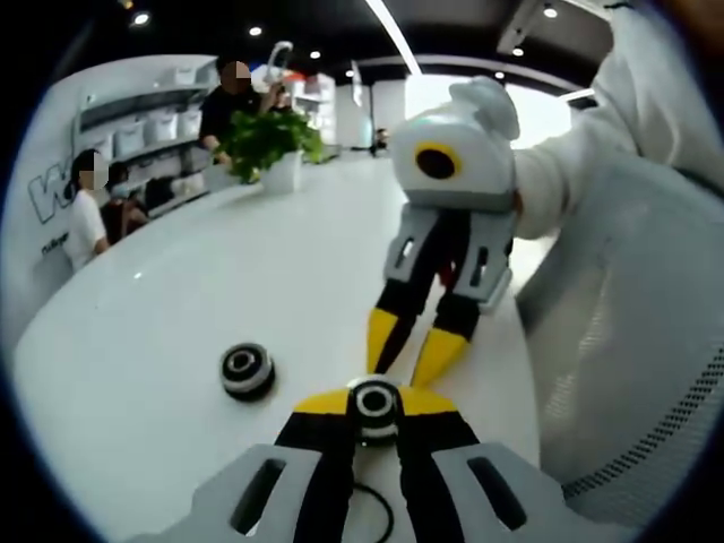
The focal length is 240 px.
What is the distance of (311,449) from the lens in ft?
0.19

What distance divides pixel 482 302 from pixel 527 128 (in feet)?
17.97

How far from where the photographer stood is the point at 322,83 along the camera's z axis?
3.35 metres

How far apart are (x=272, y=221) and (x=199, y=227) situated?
22.6 cm

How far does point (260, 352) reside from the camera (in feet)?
0.48

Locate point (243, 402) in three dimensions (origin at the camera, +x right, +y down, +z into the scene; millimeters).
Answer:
(-84, 84, 130)

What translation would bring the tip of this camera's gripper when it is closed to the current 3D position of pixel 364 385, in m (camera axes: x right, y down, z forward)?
(-0.006, 0.003, 0.011)

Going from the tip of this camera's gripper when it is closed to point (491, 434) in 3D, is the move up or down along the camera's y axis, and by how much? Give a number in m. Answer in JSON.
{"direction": "down", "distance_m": 0.036}

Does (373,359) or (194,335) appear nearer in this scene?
(373,359)

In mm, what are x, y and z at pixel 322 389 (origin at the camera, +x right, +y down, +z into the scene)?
(-30, 73, 142)

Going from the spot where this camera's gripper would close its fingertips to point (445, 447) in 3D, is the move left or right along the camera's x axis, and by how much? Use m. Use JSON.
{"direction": "right", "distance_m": 0.019}

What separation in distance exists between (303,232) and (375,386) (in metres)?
0.31

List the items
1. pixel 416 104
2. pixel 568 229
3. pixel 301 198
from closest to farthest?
1. pixel 568 229
2. pixel 301 198
3. pixel 416 104

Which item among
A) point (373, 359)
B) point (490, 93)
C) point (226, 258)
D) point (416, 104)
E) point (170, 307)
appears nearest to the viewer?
point (490, 93)

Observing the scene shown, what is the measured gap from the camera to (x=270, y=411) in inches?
4.99

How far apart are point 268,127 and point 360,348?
678mm

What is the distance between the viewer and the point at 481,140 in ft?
0.32

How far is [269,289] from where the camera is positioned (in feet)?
0.80

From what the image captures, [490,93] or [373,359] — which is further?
[373,359]

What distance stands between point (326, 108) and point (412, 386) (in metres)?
4.82

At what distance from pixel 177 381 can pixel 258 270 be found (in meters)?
0.17

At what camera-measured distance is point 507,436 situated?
10.3cm

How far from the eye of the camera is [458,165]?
0.373 ft

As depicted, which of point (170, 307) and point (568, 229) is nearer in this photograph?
point (568, 229)

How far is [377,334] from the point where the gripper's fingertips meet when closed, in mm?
40

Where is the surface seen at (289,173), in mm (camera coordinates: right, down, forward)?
(-257, -332, 692)

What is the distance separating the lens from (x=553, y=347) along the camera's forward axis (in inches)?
6.33
